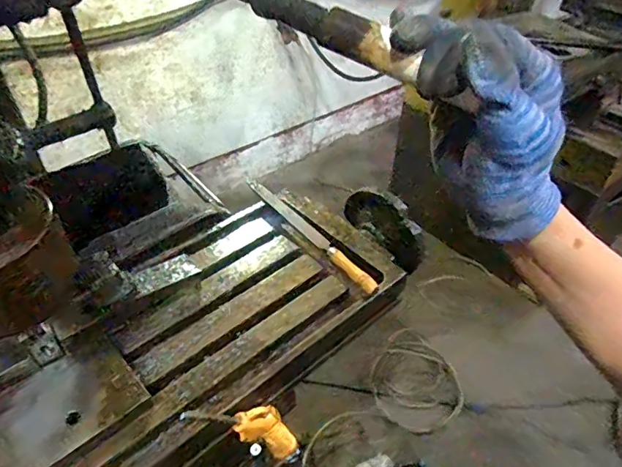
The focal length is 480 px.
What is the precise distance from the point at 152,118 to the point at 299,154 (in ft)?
2.668

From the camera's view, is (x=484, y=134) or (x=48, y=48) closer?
(x=484, y=134)

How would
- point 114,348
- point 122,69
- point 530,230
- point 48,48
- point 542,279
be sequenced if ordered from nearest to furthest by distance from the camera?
1. point 530,230
2. point 542,279
3. point 114,348
4. point 48,48
5. point 122,69

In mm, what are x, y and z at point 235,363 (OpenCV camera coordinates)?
(-83, 142, 527)

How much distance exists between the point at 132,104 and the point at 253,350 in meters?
1.390

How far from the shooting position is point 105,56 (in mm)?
1521

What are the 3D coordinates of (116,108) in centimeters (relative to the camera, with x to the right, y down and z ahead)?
(-66.6, -42.8, 165.4)

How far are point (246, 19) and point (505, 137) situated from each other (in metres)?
1.786

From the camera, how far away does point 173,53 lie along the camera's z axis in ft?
5.543

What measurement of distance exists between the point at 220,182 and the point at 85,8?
35.14 inches

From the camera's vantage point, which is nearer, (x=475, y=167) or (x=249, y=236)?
(x=475, y=167)

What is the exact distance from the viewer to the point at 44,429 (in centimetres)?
45.2

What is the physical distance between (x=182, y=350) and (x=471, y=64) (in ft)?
1.397

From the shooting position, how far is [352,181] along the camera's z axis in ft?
7.908

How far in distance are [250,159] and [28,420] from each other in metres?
1.873

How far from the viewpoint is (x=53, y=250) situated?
0.518 m

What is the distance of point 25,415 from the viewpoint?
45.8cm

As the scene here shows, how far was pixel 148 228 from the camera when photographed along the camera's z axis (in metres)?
0.639

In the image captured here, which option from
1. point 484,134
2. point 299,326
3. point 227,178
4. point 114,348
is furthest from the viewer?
point 227,178

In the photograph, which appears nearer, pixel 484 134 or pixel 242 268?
pixel 484 134

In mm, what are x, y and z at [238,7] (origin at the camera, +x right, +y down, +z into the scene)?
(-263, -825, 1764)

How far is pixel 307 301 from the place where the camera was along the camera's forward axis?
0.573 metres

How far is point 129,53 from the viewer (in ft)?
5.171
